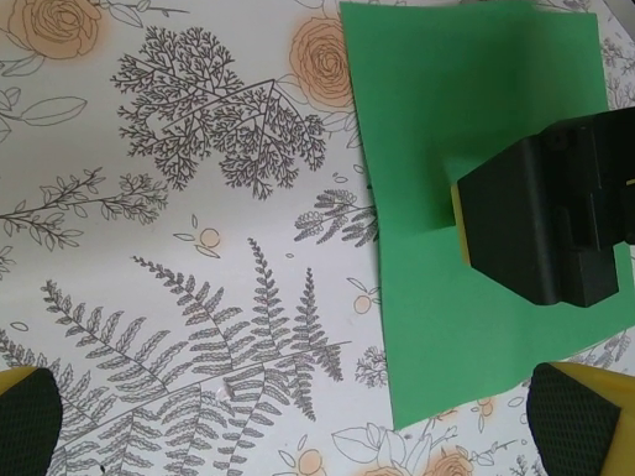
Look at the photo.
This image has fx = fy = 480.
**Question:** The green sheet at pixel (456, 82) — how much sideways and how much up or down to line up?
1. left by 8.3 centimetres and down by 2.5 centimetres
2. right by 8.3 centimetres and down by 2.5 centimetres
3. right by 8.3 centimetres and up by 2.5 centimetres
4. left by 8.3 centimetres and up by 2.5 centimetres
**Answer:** 3. right by 8.3 centimetres and up by 2.5 centimetres

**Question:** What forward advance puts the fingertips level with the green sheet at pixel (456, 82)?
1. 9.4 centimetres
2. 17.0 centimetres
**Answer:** 2. 17.0 centimetres

